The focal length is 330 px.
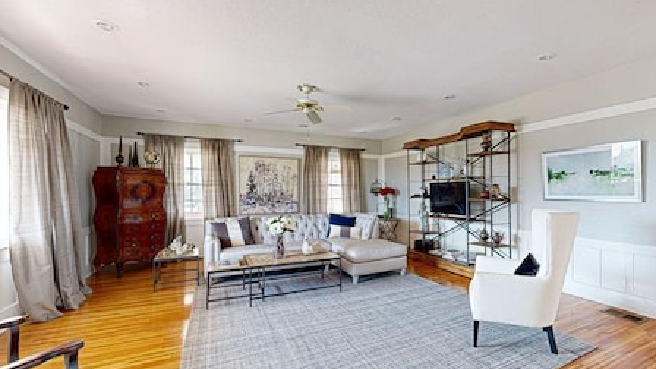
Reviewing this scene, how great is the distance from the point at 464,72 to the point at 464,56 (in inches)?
17.2

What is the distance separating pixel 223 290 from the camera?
4.33m

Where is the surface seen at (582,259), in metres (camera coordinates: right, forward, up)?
(3.00, 3.41, -0.89)

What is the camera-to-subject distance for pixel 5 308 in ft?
11.2

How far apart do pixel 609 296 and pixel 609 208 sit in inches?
37.7

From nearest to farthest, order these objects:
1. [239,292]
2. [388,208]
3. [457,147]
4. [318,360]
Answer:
[318,360] < [239,292] < [457,147] < [388,208]

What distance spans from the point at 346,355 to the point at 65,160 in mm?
3805

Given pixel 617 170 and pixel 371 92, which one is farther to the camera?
pixel 371 92

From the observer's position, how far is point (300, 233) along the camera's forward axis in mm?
5599

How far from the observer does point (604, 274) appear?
3180 mm

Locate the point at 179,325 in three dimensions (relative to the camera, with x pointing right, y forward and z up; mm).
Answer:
(-1359, 3281, -1349)

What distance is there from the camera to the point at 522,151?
4.17 m

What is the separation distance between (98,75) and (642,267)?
6078mm

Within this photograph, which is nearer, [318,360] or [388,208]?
[318,360]

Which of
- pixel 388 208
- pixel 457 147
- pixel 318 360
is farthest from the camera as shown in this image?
pixel 388 208

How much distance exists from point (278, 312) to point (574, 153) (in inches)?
149

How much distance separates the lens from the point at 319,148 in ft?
23.2

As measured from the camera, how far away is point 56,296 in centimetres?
376

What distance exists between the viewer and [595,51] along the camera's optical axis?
278 cm

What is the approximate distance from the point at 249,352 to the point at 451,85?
355cm

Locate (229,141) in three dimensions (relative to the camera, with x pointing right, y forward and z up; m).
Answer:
(-1.74, 6.43, 0.79)

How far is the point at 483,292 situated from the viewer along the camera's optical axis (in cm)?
244

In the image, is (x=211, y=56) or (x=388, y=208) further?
(x=388, y=208)
